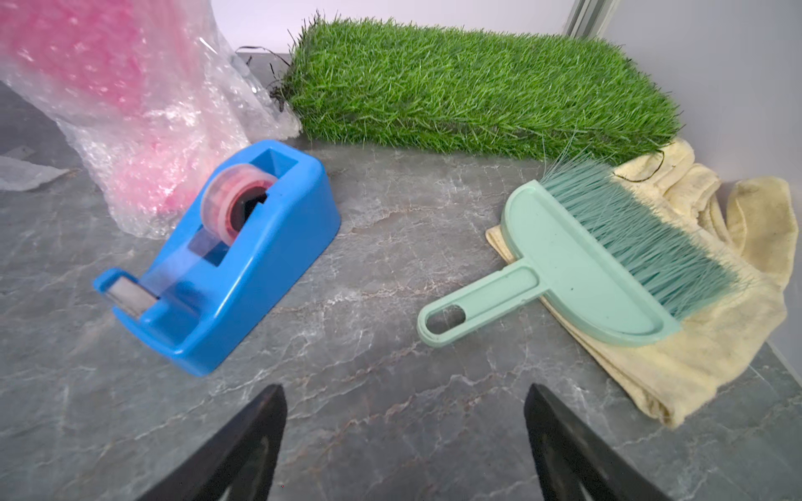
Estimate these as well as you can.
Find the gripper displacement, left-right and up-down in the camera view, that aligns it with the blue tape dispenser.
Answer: Left 8.7 centimeters, then up 2.2 centimeters
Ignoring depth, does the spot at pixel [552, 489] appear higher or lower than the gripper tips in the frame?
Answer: Lower
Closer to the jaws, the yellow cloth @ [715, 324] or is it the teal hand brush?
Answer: The teal hand brush
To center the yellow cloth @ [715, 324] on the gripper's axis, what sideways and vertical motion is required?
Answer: Right 18.0 centimeters, then down 2.4 centimeters
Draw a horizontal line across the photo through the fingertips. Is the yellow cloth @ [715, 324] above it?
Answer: Yes
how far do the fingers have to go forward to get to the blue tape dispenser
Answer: Roughly 5.7 centimeters
